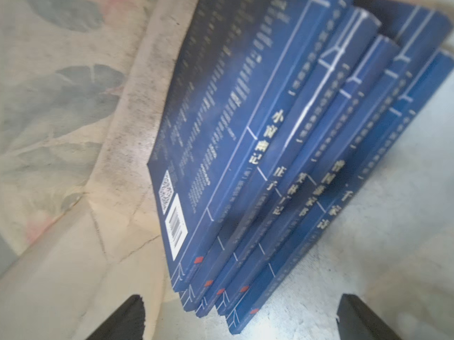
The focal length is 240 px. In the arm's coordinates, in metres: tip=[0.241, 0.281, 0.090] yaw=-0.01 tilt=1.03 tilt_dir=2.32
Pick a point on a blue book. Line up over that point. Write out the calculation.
Blue book: at (318, 215)
Where the gripper would land: (244, 299)
Error right in the picture ~ 0.007 m
Error up in the picture ~ 0.031 m
Picture right, in the arm's axes = (cos(yaw), sin(yaw)) = (cos(-0.01), sin(-0.01)) = (1.000, -0.010)
Picture up, in the arm's axes = (-sin(yaw), cos(yaw)) = (0.010, 1.000)
Move = error right * picture right + error up * picture up = 0.007 * (1.000, -0.010) + 0.031 * (0.010, 1.000) = (0.007, 0.031) m
New position = tip + move = (0.241, 0.281) + (0.007, 0.031) = (0.248, 0.312) m
Length of the move = sqrt(0.007**2 + 0.031**2) = 0.032 m
Lined up already (within 0.02 m)? 0.032 >= 0.02, so no
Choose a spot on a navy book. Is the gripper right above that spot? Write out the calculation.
Navy book: at (358, 27)
Where the gripper would land: (244, 299)
Error right in the picture ~ 0.053 m
Error up in the picture ~ 0.085 m
Picture right, in the arm's axes = (cos(yaw), sin(yaw)) = (cos(-0.01), sin(-0.01)) = (1.000, -0.010)
Picture up, in the arm's axes = (-sin(yaw), cos(yaw)) = (0.010, 1.000)
Move = error right * picture right + error up * picture up = 0.053 * (1.000, -0.010) + 0.085 * (0.010, 1.000) = (0.054, 0.084) m
New position = tip + move = (0.241, 0.281) + (0.054, 0.084) = (0.295, 0.365) m
Length of the move = sqrt(0.054**2 + 0.084**2) = 0.100 m
Lined up (within 0.02 m)? 0.100 >= 0.02, so no
